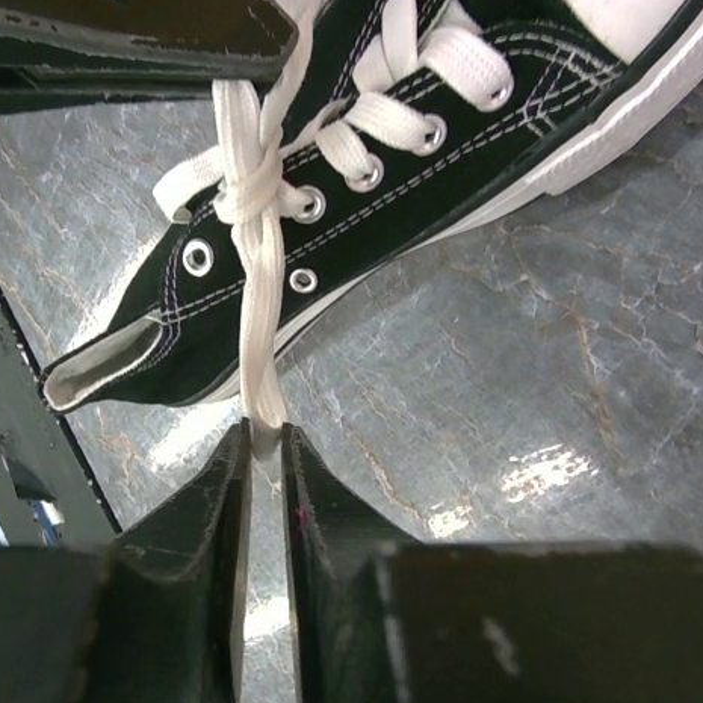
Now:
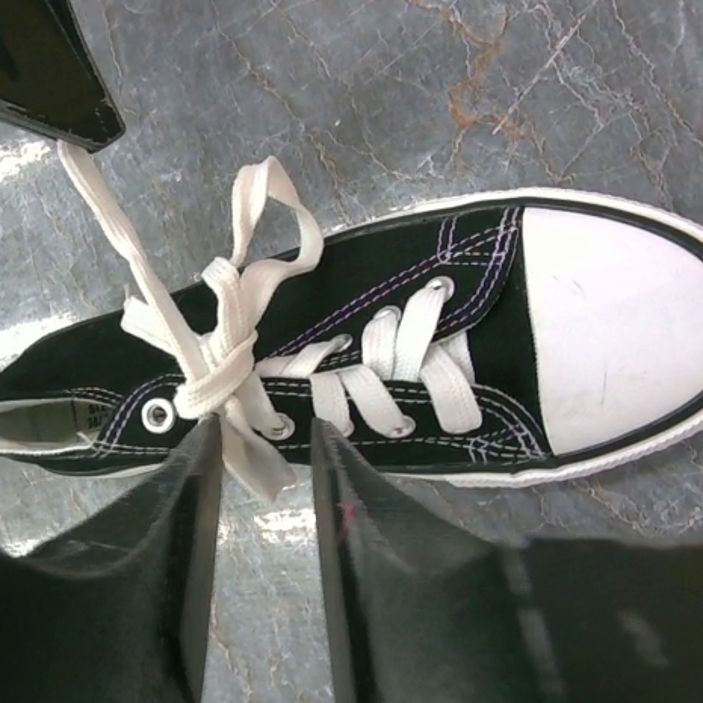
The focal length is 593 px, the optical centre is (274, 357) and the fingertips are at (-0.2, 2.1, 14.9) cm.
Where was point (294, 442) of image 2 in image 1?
[337, 220]
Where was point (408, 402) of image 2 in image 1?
[420, 96]
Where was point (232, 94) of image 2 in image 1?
out of view
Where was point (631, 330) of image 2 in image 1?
out of view
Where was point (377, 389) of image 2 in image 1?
[383, 106]
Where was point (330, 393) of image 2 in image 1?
[337, 139]
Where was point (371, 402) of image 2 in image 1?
[384, 123]
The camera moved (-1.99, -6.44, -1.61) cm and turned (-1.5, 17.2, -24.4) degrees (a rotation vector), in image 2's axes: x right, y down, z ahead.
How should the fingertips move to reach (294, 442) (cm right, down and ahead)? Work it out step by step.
In image 1: (337, 220)
Lens distortion: small
With the camera's turn undone = (337, 220) rotated by (1.5, -17.2, 24.4) degrees = (218, 205)
Shift in y = 205 − 442 = -237 px
Pixels from centre = 205 − 357 = -152 px
Depth = (focal length × move down − pixels from centre × move ahead) / shift = (593 × (-6.44) − (-152) × (-1.61)) / (-237) = (-3818.92 − 244.72) / (-237) = -4063.64 / (-237) = 17.1 cm
Right of the camera = (x − centre x) × depth / focal length = (294 − 274) × 17.1 / 593 = 0.6 cm
Down from the camera = (y − centre y) × depth / focal length = (442 − 357) × 17.1 / 593 = 2.5 cm
From the fingertips = (right, down, depth) − fingertips = (0.6, 2.5, 17.1) − (-0.2, 2.1, 14.9) = (0.8, 0.4, 2.2) cm
If I closed now, would that point be between the fingertips? no
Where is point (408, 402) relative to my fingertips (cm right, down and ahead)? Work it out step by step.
In image 1: (420, 96)
Lens distortion: small
With the camera's turn undone = (420, 96) rotated by (1.5, -17.2, 24.4) degrees = (338, 136)
Shift in y = 136 − 402 = -266 px
Pixels from centre = 136 − 357 = -221 px
Depth = (focal length × move down − pixels from centre × move ahead) / shift = (593 × (-6.44) − (-221) × (-1.61)) / (-266) = (-3818.92 − 355.81) / (-266) = -4174.73 / (-266) = 15.7 cm
Right of the camera = (x − centre x) × depth / focal length = (408 − 274) × 15.7 / 593 = 3.5 cm
Down from the camera = (y − centre y) × depth / focal length = (402 − 357) × 15.7 / 593 = 1.2 cm
From the fingertips = (right, down, depth) − fingertips = (3.5, 1.2, 15.7) − (-0.2, 2.1, 14.9) = (3.7, -0.9, 0.8) cm
If I closed now, would that point be between the fingertips? maybe
